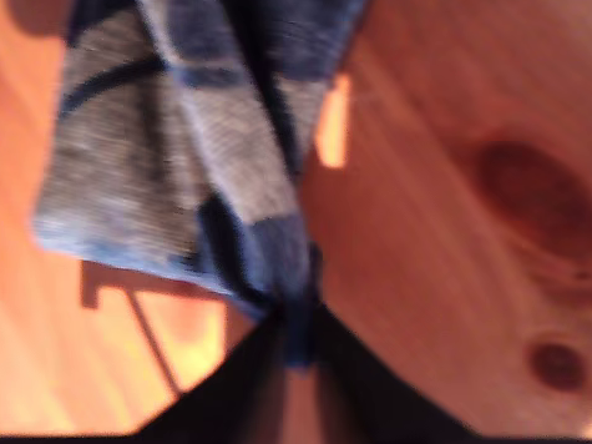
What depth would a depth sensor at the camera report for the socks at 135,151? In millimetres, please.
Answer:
137
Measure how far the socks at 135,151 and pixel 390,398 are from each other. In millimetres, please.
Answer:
85
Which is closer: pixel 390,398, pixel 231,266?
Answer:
pixel 390,398
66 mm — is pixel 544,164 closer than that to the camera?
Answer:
No
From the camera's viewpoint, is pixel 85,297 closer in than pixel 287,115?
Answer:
No
